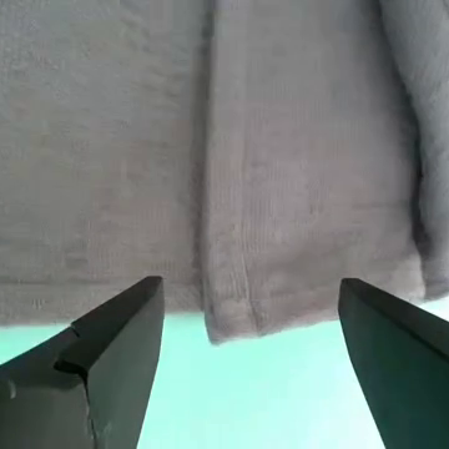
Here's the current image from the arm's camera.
Operator: In which lateral direction, left or right, does the towel at (x=72, y=147) sit relative to the gripper?
Robot: left
Operator: Let me know the depth of the towel at (x=72, y=147).
Robot: approximately 146 mm
Operator: In the camera on the hand, the towel at (x=72, y=147) is how much up or down from the gripper center line?
Robot: up by 31 mm
